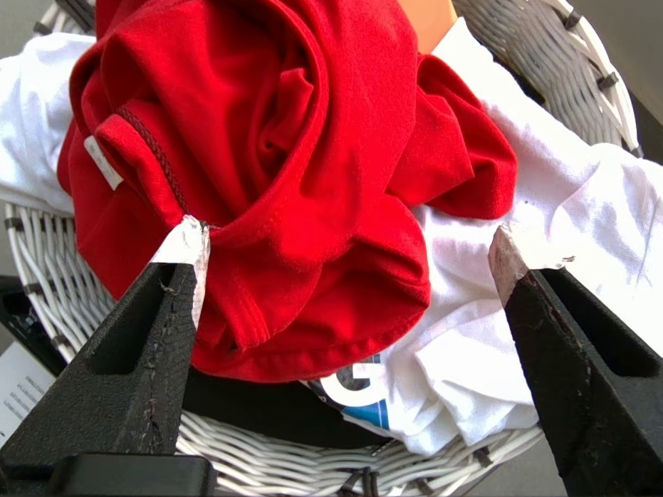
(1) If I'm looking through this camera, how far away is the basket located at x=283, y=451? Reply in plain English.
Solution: The camera is 30.3 cm from the basket located at x=283, y=451.
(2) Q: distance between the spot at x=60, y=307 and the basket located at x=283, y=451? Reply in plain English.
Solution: About 17.1 cm, straight-line.
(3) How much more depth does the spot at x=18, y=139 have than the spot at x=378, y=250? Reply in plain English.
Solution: Around 4.6 cm deeper.
